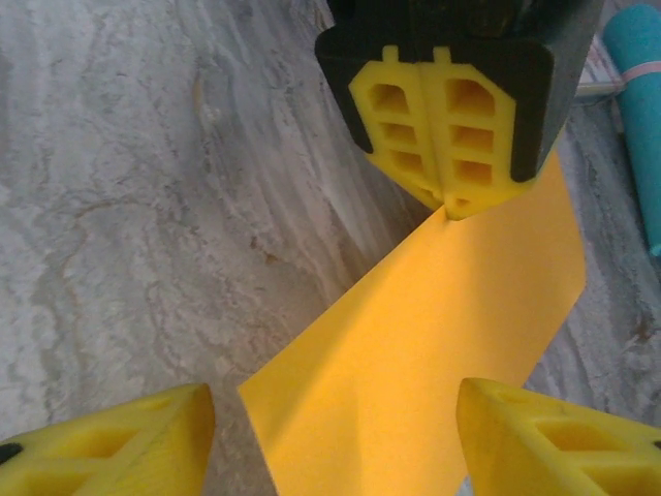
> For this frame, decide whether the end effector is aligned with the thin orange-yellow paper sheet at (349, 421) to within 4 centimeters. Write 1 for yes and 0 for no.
1
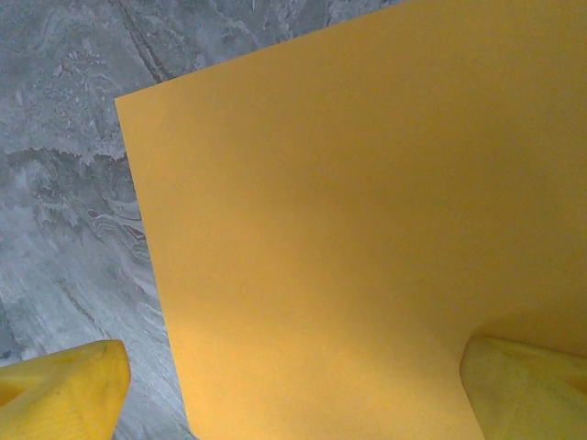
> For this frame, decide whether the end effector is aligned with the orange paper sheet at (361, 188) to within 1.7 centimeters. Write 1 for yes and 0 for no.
0
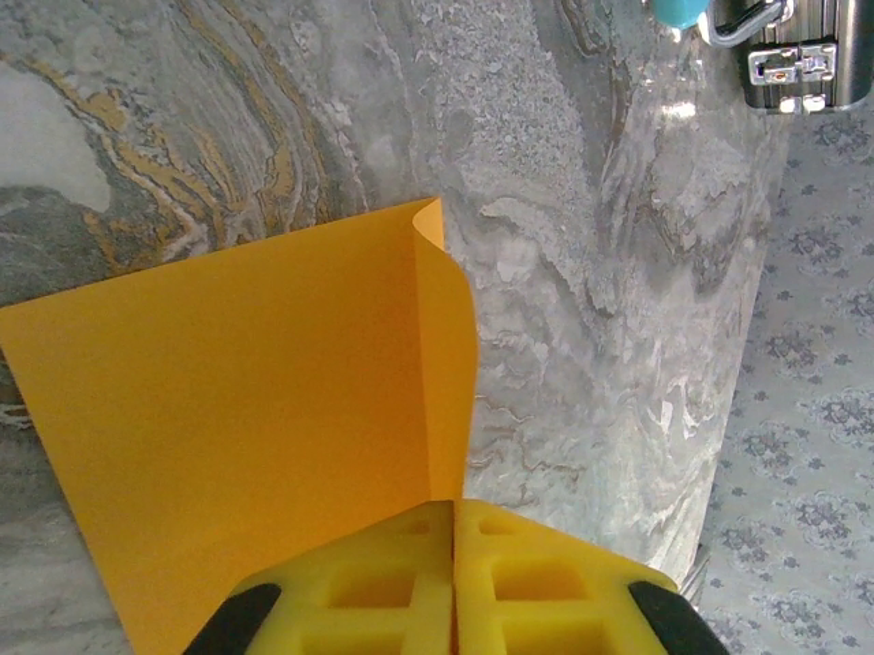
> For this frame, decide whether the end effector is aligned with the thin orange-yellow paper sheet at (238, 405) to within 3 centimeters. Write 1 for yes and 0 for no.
0
